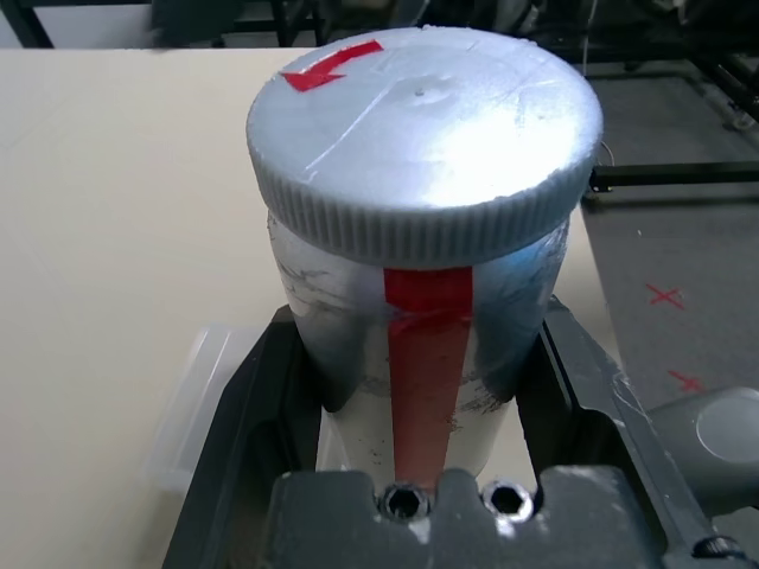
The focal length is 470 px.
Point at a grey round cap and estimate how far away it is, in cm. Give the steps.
Pixel: (428, 147)
Endpoints: (249, 148), (595, 148)
Span in pixels = 595 − 249 = 346 px
Physical span ≈ 4.7 cm
Depth = focal length × physical span / span in pixels = 470 × 4.7 / 346 = 6.4 cm
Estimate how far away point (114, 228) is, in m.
0.394
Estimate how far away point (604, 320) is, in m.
0.312
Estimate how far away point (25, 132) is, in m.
0.498
